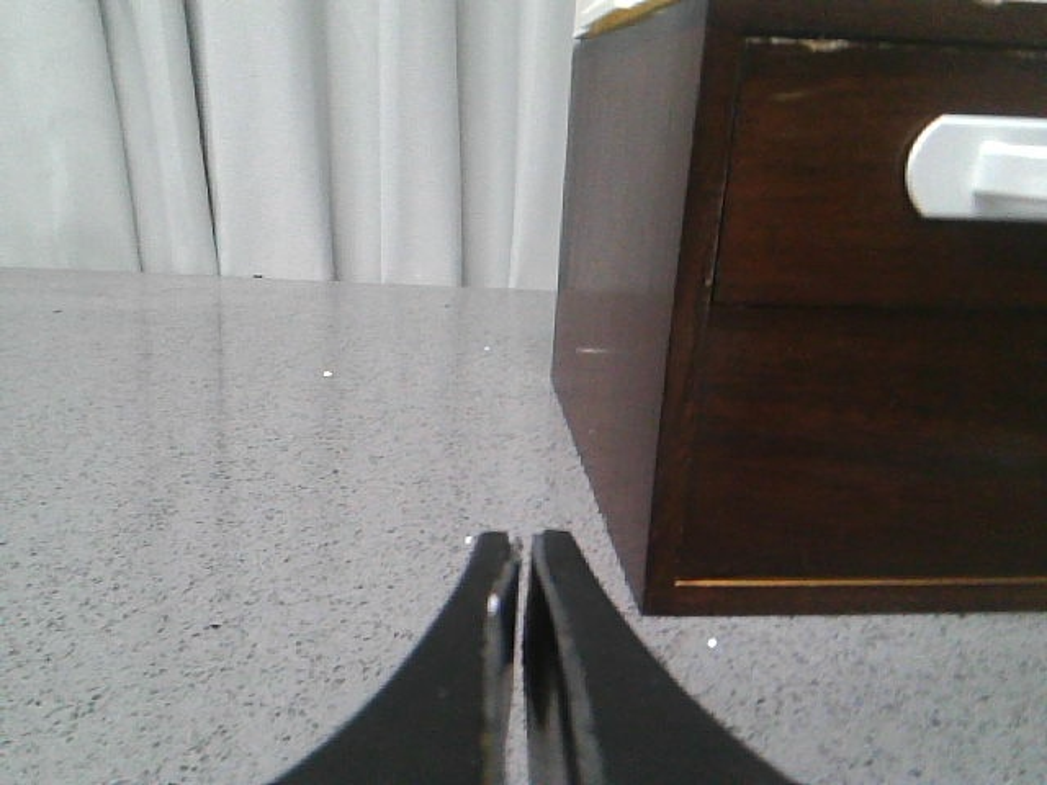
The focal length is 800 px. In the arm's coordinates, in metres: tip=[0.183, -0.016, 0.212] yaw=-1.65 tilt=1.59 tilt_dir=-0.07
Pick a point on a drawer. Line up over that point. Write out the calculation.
Drawer: at (884, 164)
Spot straight below the gripper: below the image
Gap right in the image ≈ 0.109 m
Gap up in the image ≈ 0.155 m
Image right, in the arm's axes = (cos(yaw), sin(yaw)) = (cos(-1.65), sin(-1.65)) = (-0.079, -0.997)
Image up, in the arm's axes = (-sin(yaw), cos(yaw)) = (0.997, -0.079)
Move = gap right × image right + gap up × image up = 0.109 × (-0.079, -0.997) + 0.155 × (0.997, -0.079) = (0.146, -0.121) m
Target = tip + move = (0.183, -0.016) + (0.146, -0.121) = (0.329, -0.137) m
Distance to move = √(0.146² + (-0.121)²) = 0.190 m
Lined up already (within 0.02 m)? 0.190 ≥ 0.02, so no
